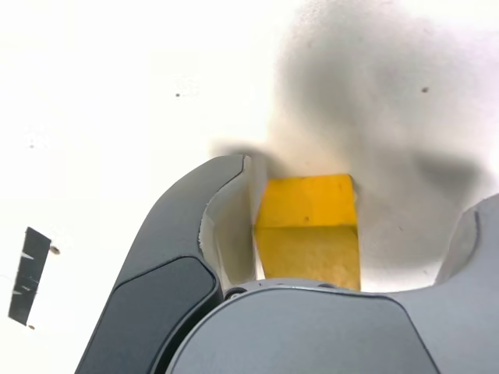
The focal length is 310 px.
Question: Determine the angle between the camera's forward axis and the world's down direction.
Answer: about 33 degrees

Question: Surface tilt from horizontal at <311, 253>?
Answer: about 7 degrees

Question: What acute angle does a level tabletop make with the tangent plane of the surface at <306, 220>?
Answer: about 79 degrees

